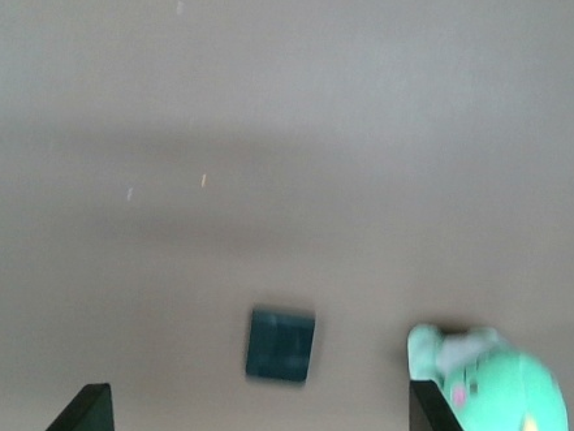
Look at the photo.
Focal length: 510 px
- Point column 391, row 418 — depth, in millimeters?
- It's roughly 596 millimeters from the lens.
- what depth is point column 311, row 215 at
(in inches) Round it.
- Estimated at 22 inches.
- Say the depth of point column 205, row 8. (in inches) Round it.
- Point column 205, row 8 sits about 20 inches away.
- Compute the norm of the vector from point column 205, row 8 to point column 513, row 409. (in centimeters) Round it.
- Estimated: 47 centimeters.
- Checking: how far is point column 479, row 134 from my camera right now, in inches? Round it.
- Roughly 21 inches.
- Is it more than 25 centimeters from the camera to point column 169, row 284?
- yes
